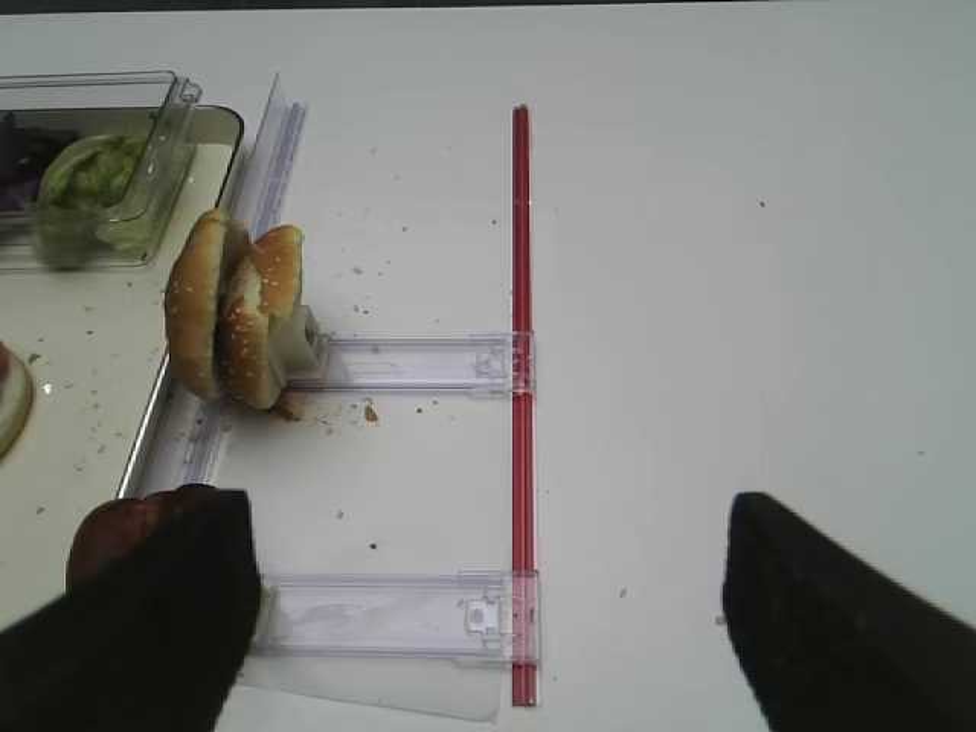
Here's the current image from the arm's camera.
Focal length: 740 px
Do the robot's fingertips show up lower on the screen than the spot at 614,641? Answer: no
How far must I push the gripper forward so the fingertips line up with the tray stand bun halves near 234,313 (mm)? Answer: 218
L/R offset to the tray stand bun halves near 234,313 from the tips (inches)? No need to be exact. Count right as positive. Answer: -4
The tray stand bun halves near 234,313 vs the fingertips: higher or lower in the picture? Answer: higher
